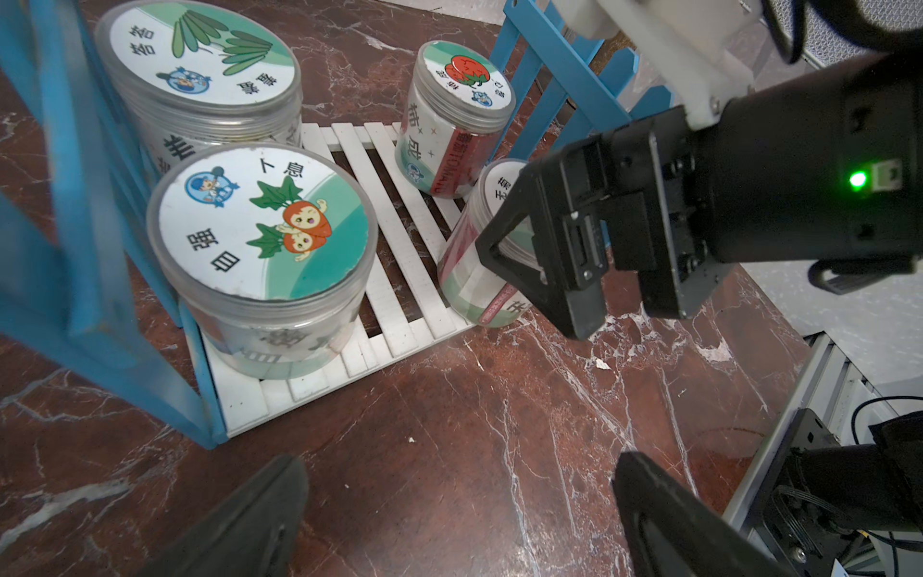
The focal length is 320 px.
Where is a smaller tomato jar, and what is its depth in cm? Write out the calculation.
Pixel: (464, 79)
Edges: (407, 101), (496, 145)
Span in the image = sqrt((496 - 407)^2 + (145 - 101)^2) = 99 px
Actual span ≈ 7.8 cm
Distance = focal length * actual span / span in the image = 320 * 7.8 / 99 = 25.2 cm
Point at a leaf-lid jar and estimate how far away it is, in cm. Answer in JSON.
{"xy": [199, 55], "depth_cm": 16.1}
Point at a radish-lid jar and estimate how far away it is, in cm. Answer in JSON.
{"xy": [260, 224], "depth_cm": 13.2}
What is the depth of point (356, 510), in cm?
18.5
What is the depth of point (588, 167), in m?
0.115
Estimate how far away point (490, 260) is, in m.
0.180
